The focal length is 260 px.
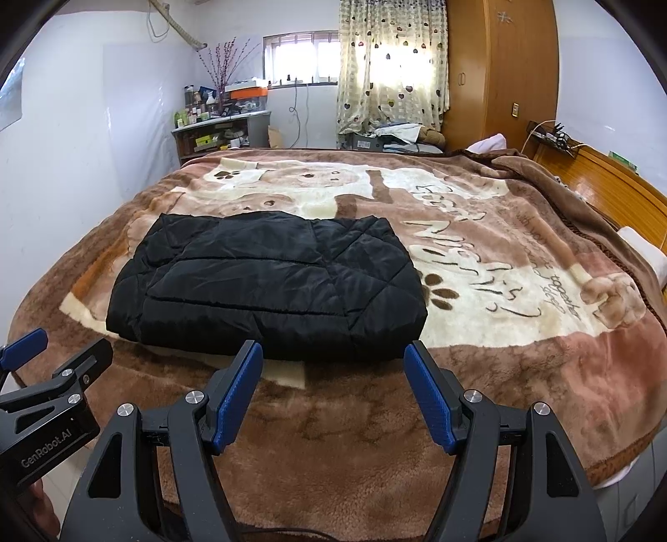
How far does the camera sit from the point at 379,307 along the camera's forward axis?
12.31 inches

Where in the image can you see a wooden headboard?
(604,183)

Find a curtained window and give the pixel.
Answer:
(392, 62)

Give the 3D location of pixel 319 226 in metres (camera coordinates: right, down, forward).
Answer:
(-0.019, -0.088, 0.412)

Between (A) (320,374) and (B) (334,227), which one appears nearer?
(A) (320,374)

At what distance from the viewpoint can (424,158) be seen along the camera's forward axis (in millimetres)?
1162

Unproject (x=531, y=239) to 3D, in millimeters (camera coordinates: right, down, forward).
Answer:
(563, -115, 556)

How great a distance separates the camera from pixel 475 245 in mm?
557

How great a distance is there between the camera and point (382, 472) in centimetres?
21.8

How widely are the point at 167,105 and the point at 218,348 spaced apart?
2.15 meters

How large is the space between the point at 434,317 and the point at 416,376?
13.03 inches

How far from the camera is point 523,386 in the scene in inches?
11.04

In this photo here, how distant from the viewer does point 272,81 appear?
1659mm

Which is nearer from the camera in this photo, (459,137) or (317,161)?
(317,161)

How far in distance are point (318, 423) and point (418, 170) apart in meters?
1.04

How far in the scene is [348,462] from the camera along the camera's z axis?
230 mm

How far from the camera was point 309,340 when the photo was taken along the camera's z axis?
294mm

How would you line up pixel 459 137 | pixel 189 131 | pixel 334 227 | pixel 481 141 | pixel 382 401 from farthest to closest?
pixel 189 131 → pixel 459 137 → pixel 481 141 → pixel 334 227 → pixel 382 401

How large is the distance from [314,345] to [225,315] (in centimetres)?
11.5
